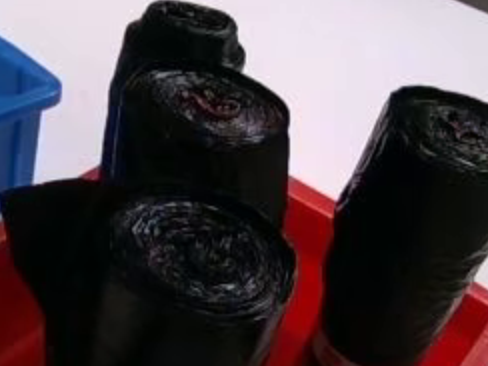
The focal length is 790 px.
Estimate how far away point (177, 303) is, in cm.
14.9
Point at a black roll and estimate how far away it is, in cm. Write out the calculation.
Location: (207, 129)
Endpoints: (121, 109), (287, 156)
Apparent span = sqrt((287 - 121)**2 + (156 - 109)**2) = 173 px
Real span ~ 4.6 cm
Distance from the camera = focal length * real span / apparent span = 790 * 4.6 / 173 = 21.0 cm
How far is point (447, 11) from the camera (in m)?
0.76
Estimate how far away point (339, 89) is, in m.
0.62
